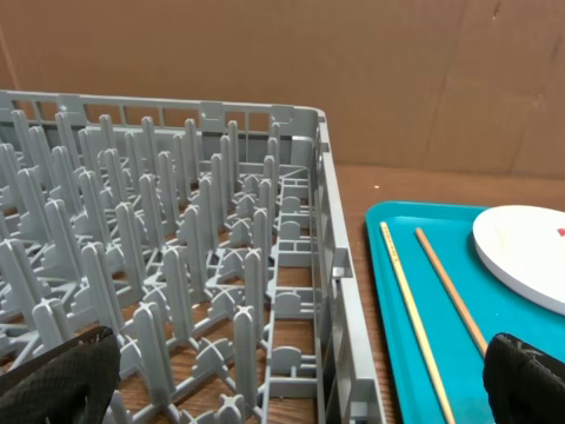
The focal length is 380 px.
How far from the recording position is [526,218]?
0.435m

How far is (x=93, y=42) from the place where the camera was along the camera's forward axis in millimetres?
565

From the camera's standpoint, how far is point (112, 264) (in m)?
0.339

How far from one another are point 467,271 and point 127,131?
1.469 feet

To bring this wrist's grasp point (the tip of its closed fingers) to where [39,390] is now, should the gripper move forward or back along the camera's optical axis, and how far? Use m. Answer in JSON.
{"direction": "back", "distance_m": 0.024}

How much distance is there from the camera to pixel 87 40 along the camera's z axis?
22.20 inches

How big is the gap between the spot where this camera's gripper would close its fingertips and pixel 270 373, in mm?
179

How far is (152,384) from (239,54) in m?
0.458

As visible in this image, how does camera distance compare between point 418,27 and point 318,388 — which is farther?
point 418,27

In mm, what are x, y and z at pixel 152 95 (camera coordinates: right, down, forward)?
(-197, -176, 592)

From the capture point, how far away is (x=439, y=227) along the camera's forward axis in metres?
0.447

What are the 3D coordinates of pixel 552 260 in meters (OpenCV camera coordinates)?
(0.291, 0.053, 0.393)

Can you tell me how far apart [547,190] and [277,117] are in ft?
1.376

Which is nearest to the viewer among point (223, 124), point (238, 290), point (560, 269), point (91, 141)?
point (238, 290)

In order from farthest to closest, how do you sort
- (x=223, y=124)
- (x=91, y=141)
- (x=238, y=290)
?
(x=223, y=124), (x=91, y=141), (x=238, y=290)

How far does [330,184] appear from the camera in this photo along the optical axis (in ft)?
1.024

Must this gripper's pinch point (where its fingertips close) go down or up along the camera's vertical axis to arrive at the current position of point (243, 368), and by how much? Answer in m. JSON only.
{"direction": "down", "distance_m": 0.055}

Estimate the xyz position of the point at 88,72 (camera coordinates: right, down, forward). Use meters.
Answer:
(-0.289, -0.209, 0.588)

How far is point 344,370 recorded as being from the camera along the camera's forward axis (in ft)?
0.593

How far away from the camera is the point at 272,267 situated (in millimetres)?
354

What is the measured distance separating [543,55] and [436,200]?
0.827ft

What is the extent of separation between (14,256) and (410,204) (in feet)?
1.292

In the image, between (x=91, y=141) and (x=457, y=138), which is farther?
(x=457, y=138)

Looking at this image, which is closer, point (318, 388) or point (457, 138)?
point (318, 388)

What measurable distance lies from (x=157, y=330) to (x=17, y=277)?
0.415 feet

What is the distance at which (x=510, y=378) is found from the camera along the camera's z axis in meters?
0.082

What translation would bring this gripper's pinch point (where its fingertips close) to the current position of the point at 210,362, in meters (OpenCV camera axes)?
(-0.052, 0.066, 0.161)
